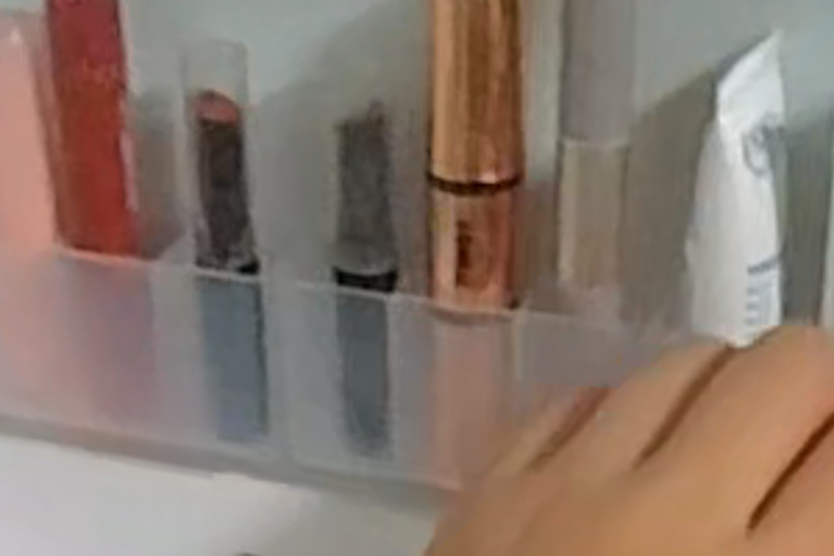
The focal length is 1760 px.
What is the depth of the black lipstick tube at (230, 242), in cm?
37.1
